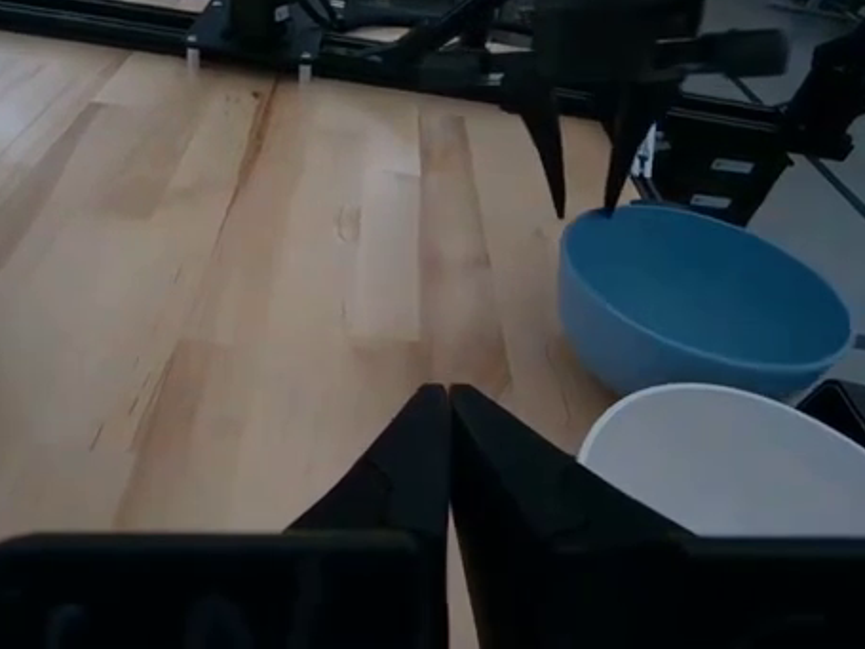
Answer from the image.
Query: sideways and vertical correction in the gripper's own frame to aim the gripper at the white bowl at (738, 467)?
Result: 14 centimetres right / 10 centimetres down
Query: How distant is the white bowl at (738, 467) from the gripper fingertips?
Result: around 22 centimetres
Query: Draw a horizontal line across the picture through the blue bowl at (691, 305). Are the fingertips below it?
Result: yep
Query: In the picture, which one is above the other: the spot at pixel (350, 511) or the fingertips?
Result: the fingertips
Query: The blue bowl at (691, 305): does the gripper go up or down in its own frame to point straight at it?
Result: down
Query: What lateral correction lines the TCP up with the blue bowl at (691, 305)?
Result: 17 centimetres right
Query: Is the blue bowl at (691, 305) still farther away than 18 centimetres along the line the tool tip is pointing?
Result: yep
